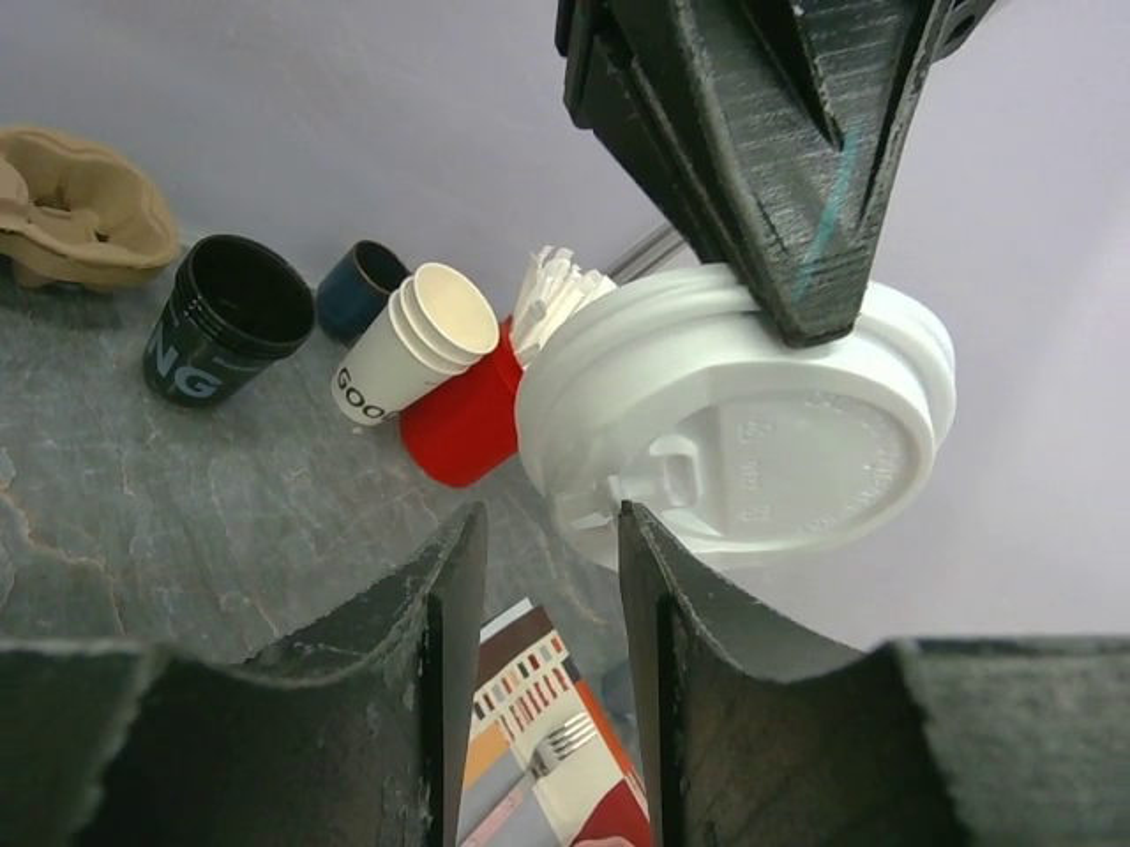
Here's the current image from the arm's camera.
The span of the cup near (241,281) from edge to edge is 8 cm.
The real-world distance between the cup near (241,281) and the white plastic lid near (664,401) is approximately 45 cm.
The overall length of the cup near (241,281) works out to 12 cm.
